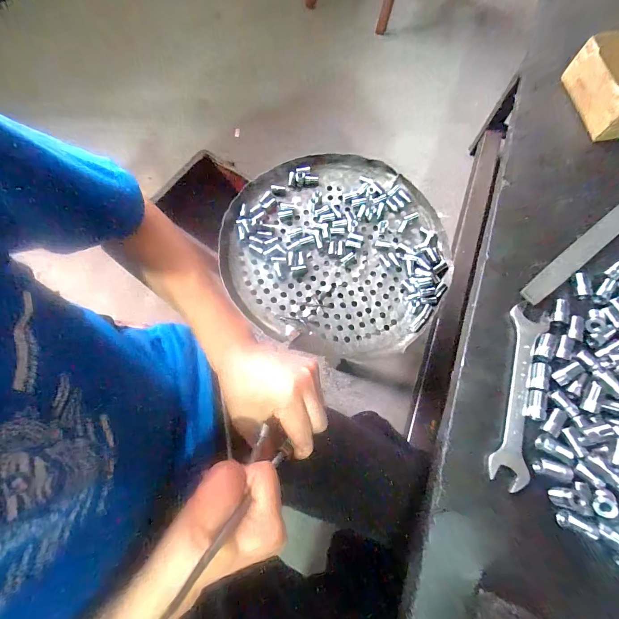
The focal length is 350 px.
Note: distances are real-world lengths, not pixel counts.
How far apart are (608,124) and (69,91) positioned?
1.769 meters

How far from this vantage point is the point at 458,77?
1.229 m

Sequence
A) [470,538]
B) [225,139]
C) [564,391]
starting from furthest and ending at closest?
[225,139]
[564,391]
[470,538]

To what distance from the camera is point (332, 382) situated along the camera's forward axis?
925mm

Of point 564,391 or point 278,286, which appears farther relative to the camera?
point 278,286

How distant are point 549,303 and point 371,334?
0.855 feet

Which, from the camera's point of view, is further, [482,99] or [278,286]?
[482,99]

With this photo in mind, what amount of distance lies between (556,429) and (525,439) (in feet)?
0.096

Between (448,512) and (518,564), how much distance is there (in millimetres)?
63

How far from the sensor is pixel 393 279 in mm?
615

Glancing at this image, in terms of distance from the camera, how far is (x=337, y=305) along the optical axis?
589mm

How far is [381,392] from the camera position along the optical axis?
0.914 metres

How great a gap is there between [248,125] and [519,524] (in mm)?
1578

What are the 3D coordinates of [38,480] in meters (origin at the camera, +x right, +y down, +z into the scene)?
(-0.164, 0.103, 0.209)

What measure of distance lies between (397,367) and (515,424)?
0.593 m

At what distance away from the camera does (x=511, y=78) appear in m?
1.081

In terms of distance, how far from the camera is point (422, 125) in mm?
1305

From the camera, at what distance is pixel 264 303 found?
0.562 m

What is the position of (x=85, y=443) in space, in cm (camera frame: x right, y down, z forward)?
(-16.3, 9.7, 25.2)

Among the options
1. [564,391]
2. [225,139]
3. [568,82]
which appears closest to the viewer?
[564,391]

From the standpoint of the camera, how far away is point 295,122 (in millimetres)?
1531

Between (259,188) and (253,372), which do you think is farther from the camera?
(259,188)

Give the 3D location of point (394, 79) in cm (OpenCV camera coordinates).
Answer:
(33.3, -90.4, 136.1)
